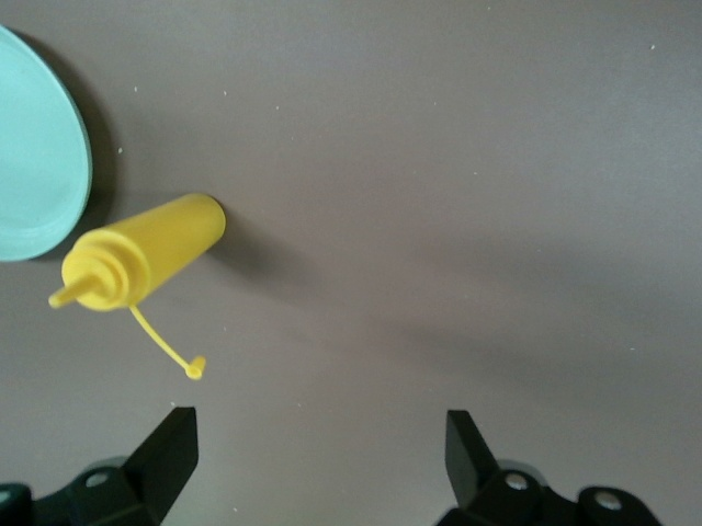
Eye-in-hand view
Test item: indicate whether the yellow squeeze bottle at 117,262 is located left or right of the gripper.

left

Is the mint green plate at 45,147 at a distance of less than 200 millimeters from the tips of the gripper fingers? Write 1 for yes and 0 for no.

0

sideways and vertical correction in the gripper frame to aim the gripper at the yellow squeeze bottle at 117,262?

11.7 centimeters to the left, 5.3 centimeters up

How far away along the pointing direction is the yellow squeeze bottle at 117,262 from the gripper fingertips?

approx. 7.3 centimeters

